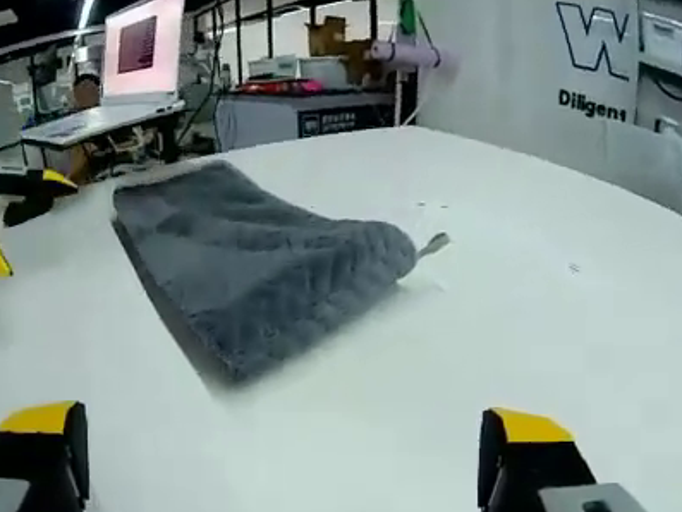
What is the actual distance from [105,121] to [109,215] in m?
0.201

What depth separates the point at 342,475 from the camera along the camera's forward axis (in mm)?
170

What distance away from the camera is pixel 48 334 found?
0.227m

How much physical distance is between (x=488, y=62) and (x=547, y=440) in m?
2.861

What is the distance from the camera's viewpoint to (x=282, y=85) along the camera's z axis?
2.257 meters

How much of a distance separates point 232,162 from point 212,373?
0.549m

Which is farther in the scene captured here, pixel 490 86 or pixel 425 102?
pixel 425 102

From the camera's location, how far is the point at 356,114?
7.986 feet

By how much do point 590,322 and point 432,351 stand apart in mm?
175

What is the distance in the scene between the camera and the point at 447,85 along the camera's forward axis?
8.296 ft

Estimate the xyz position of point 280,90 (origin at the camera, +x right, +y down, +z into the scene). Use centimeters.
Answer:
(-38.3, -112.4, 224.5)

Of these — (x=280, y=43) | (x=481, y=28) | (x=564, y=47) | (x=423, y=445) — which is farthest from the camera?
(x=280, y=43)

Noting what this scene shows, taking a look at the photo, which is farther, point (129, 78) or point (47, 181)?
point (129, 78)

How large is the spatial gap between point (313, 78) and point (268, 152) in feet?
6.837

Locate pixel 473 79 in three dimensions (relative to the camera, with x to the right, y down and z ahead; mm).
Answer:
(1056, -1306, 2401)

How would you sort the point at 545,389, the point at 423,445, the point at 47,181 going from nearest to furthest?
the point at 423,445 < the point at 545,389 < the point at 47,181

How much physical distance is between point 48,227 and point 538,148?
9.280ft

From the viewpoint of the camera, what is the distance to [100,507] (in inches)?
4.89

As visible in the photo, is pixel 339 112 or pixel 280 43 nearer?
pixel 339 112

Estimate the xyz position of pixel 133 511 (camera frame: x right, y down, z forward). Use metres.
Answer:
(-0.099, 0.136, 0.129)

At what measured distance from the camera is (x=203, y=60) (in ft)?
12.204

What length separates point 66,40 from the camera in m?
3.948

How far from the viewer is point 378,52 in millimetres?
2034
